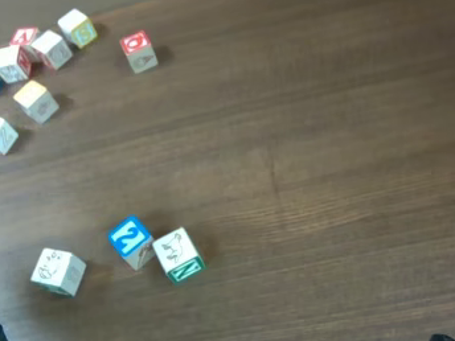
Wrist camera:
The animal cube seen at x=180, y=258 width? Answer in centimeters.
2.9 centimeters
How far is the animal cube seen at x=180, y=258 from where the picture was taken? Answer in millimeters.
342 millimeters
